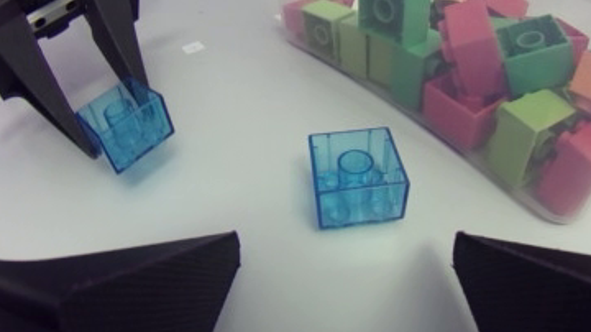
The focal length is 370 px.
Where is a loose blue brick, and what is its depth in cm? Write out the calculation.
Location: (358, 178)
Edges: (353, 130), (365, 223)
Size in pixels = sqrt((365 - 353)**2 + (223 - 130)**2) = 94 px
Real size ~ 3.5 cm
Depth = focal length * real size / size in pixels = 370 * 3.5 / 94 = 13.8 cm
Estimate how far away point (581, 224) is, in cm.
13.4
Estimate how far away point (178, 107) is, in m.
0.199
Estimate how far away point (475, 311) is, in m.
0.092
